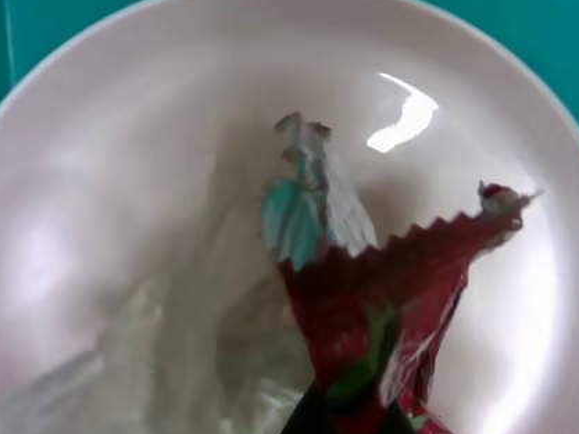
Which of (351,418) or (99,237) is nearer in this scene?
(351,418)

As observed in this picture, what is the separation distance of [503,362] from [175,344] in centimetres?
10.3

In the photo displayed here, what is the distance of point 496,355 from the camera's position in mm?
138

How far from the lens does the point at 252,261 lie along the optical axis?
0.14 meters

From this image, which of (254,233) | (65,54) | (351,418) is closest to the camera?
(351,418)

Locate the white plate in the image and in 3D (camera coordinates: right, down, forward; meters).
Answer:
(88, 182), at (-0.055, -0.009, 0.133)

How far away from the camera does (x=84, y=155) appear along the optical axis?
13.0cm

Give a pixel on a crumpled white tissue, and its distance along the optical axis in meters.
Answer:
(133, 376), 0.139 meters

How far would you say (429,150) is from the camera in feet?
0.42

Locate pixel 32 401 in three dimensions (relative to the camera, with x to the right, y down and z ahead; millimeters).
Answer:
(-73, 53, 138)

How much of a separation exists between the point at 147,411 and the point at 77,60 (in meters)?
0.10

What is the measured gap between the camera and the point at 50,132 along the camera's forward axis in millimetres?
123

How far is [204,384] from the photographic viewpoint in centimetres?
13.7

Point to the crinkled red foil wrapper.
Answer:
(378, 300)

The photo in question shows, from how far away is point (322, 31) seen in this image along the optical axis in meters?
0.12

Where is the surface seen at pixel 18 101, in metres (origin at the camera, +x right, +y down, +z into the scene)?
(-0.063, -0.027, 0.115)

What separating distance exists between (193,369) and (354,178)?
0.243 ft

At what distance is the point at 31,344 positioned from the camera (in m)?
0.14

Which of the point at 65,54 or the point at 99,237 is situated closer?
the point at 65,54

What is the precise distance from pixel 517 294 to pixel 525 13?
0.08 meters
